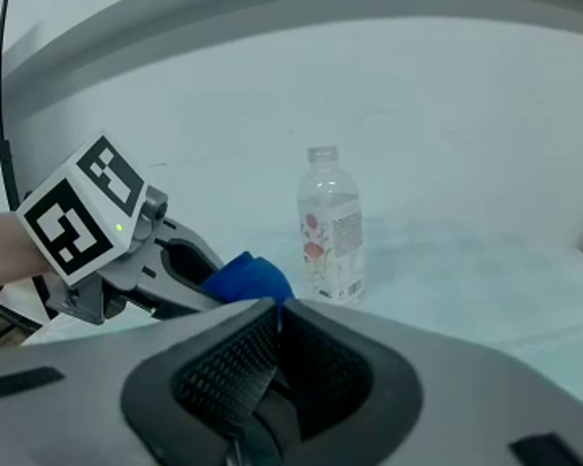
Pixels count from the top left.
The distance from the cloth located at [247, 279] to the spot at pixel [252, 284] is 0.006 m.
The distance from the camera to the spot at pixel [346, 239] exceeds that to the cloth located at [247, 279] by 0.095 m.
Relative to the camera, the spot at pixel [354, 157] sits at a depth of 0.647 m.
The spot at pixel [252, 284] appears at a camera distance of 0.217 m.
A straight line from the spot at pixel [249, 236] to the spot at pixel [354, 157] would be 0.373 m long.
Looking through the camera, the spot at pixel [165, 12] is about 0.495 m away.
